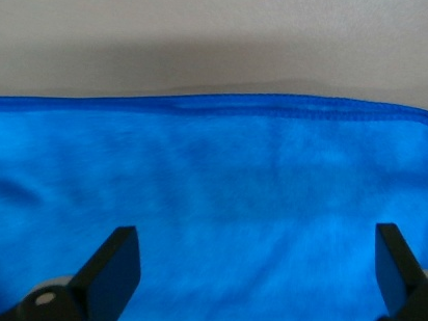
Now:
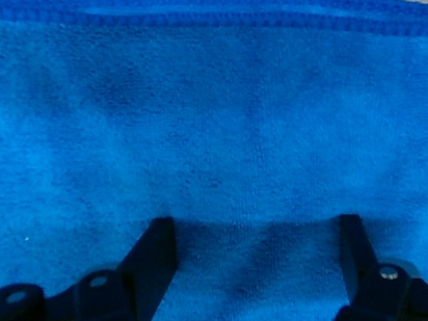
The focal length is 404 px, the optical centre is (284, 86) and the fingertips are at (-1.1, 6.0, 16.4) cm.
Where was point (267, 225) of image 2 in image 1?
[283, 229]
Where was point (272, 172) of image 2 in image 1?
[285, 198]
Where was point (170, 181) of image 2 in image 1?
[224, 203]
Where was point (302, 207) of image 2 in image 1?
[303, 218]
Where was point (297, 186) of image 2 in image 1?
[300, 206]
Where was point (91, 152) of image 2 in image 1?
[179, 186]
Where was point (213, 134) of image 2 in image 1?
[250, 176]
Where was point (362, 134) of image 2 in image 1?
[337, 177]
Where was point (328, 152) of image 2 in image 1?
[318, 187]
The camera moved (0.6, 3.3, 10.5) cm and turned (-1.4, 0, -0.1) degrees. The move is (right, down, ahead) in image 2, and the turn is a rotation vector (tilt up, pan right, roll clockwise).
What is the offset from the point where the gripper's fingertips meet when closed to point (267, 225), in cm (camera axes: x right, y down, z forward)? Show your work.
In image 1: (283, 229)
Lens distortion: small
With the camera's turn undone = (283, 229) rotated by (1.4, 0, 0.1) degrees = (283, 218)
Disparity in x = 283 - 267 = 16 px
Pixels from centre = 283 - 284 = -1 px
Depth = (focal length × move right - pixels from centre × move ahead) / disparity = (404 × 0.6 - (-1) × 10.5) / 16 = (242.4 - (-10.5)) / 16 = 252.9 / 16 = 15.8 cm
Right of the camera = (x - centre x) × depth / focal length = (267 - 284) × 15.8 / 404 = -0.7 cm
Down from the camera = (y - centre y) × depth / focal length = (225 - 86) × 15.8 / 404 = 5.4 cm
Offset = (right, down, depth) - fingertips = (-0.7, 5.4, 15.8) - (-1.1, 6.0, 16.4) = (0.4, -0.6, -0.6) cm
Between the fingers? yes
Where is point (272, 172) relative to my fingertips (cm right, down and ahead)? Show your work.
In image 1: (285, 198)
Lens distortion: small, but the shift is too small to rely on once the turn is undone
Depth ≈ 14.7 cm
Right of the camera = (x - centre x) × depth / focal length = (272 - 284) × 14.7 / 404 = -0.4 cm
Down from the camera = (y - centre y) × depth / focal length = (172 - 86) × 14.7 / 404 = 3.1 cm
Offset = (right, down, depth) - fingertips = (-0.4, 3.1, 14.7) - (-1.1, 6.0, 16.4) = (0.7, -2.9, -1.7) cm
Between the fingers? no
